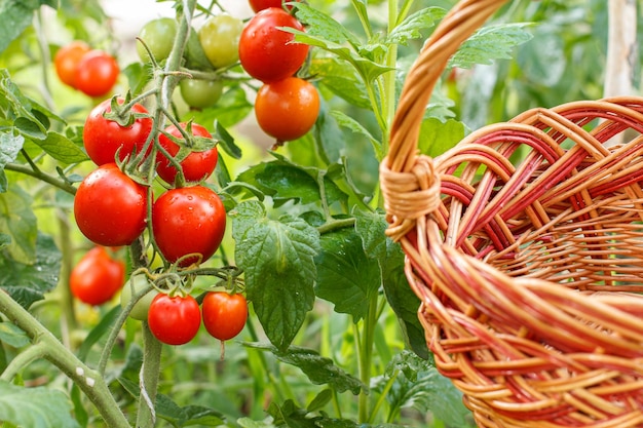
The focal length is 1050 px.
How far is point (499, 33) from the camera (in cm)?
76.3
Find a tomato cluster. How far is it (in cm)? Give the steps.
Pixel: (278, 73)
Opposite edges: (262, 2), (294, 139)
Size in the image = √((294 − 262)² + (139 − 2)²) = 141 px
Real size ≈ 10.2 cm
Depth = focal length × real size / size in the image = 1050 × 10.2 / 141 = 76.0 cm
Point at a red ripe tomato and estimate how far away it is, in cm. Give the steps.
Pixel: (110, 206)
Opposite edges: (99, 166), (120, 245)
Size in the image = √((120 − 99)² + (245 − 166)²) = 82 px
Real size ≈ 5.2 cm
Depth = focal length × real size / size in the image = 1050 × 5.2 / 82 = 66.6 cm
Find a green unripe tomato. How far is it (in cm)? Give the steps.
Pixel: (221, 39)
Opposite edges: (219, 68), (222, 13)
Size in the image = √((222 − 219)² + (68 − 13)²) = 55 px
Real size ≈ 4.1 cm
Depth = focal length × real size / size in the image = 1050 × 4.1 / 55 = 78.3 cm
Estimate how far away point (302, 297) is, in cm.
71.0
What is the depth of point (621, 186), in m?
0.777
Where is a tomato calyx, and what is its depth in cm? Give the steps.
Pixel: (123, 111)
Opposite edges: (103, 112), (150, 116)
Size in the image = √((150 − 103)² + (116 − 112)²) = 47 px
Real size ≈ 3.1 cm
Depth = focal length × real size / size in the image = 1050 × 3.1 / 47 = 69.3 cm
